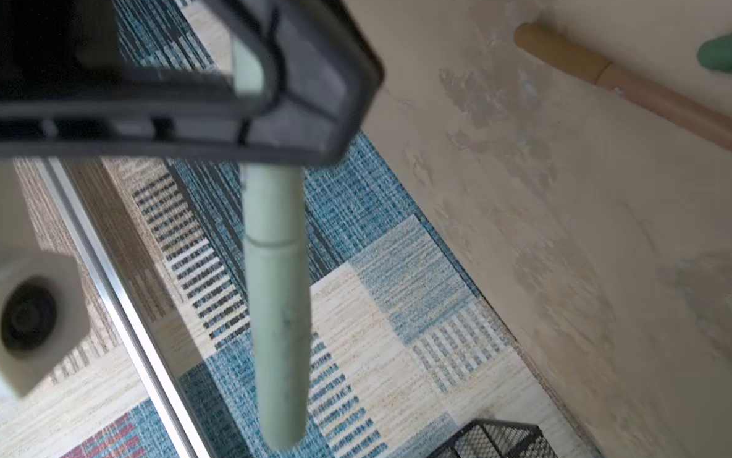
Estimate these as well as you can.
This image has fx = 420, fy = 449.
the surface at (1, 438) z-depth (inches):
16.5
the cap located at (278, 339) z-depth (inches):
3.3
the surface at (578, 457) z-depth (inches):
20.4
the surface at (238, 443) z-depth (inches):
18.7
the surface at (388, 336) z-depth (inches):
21.2
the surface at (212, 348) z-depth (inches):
19.9
